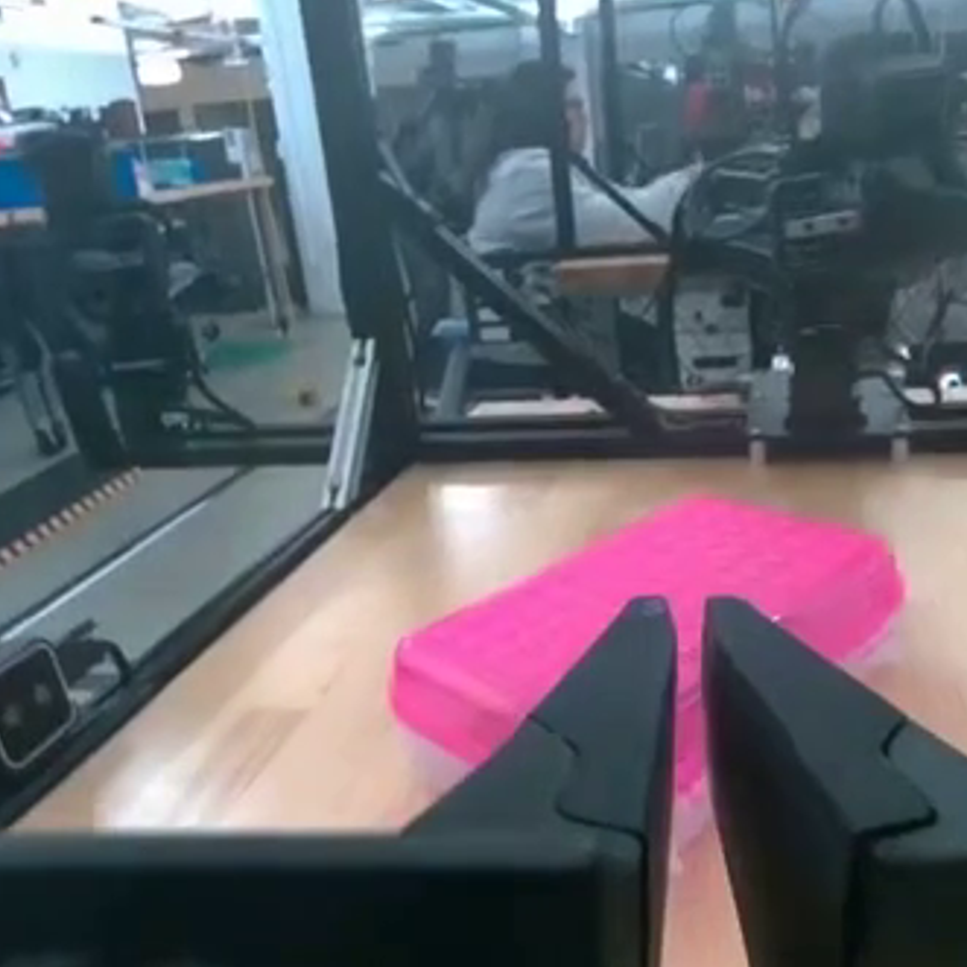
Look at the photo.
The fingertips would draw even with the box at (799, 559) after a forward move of 28.8 centimeters.
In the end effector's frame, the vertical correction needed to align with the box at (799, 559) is 12.4 centimeters down.
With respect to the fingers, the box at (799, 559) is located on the right.
